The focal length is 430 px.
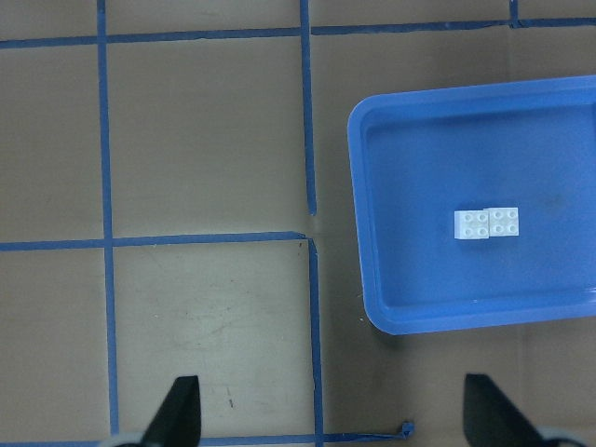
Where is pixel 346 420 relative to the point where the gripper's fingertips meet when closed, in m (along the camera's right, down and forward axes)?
(0.042, 0.173, 0.349)

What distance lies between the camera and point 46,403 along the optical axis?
0.513m

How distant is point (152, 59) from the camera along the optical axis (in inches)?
20.19

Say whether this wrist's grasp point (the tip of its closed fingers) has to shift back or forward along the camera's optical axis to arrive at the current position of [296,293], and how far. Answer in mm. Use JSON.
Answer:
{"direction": "forward", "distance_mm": 350}

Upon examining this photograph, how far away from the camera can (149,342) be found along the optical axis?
51.2cm

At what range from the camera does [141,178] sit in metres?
0.513

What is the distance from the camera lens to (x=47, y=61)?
1.686ft

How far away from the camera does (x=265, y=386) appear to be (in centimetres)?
51.0

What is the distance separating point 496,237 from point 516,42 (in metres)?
0.232

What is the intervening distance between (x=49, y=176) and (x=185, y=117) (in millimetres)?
177

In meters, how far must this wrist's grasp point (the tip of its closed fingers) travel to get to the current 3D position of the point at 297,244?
0.352

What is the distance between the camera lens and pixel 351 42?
510mm

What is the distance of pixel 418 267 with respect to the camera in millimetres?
507

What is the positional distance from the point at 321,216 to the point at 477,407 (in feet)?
1.258

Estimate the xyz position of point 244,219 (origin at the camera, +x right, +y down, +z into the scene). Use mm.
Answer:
(-66, -7, 512)

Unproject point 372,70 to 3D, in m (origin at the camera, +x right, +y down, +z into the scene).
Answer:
(0.086, -0.183, 0.510)

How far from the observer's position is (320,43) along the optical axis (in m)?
0.511

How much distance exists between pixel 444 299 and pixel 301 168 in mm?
229

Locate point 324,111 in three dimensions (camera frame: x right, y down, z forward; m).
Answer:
(0.028, -0.135, 0.511)

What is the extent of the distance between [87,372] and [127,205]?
0.204 metres

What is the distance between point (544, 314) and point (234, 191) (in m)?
0.377

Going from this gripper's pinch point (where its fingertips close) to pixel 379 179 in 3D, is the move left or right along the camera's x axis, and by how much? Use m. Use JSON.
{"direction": "right", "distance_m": 0.080}
